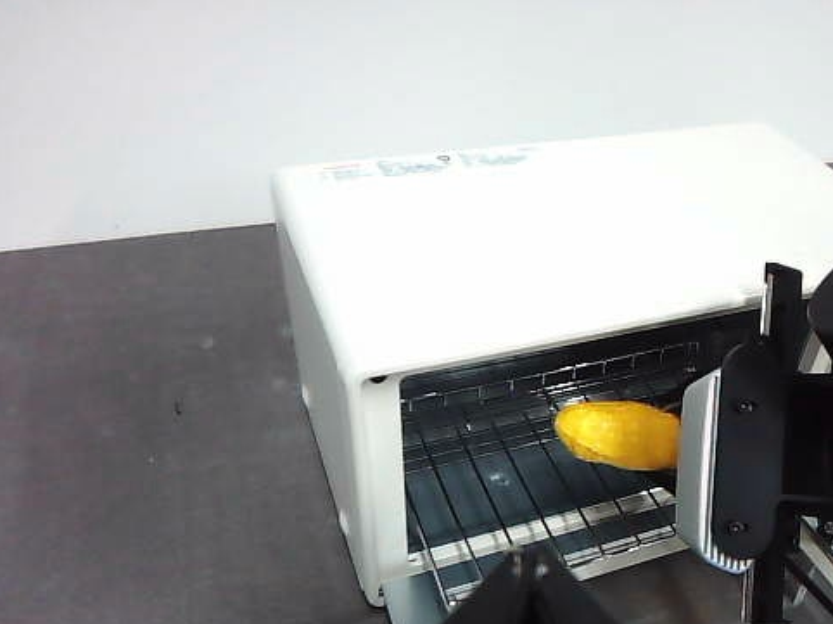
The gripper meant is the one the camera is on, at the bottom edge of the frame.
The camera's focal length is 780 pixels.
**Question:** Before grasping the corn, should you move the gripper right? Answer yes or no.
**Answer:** Yes

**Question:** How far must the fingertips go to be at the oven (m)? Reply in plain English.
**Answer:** Straight-line range from the fingertips to the oven: 0.33 m.

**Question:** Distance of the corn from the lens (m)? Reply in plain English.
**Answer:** From the viewpoint of this photo, the corn is 0.33 m away.

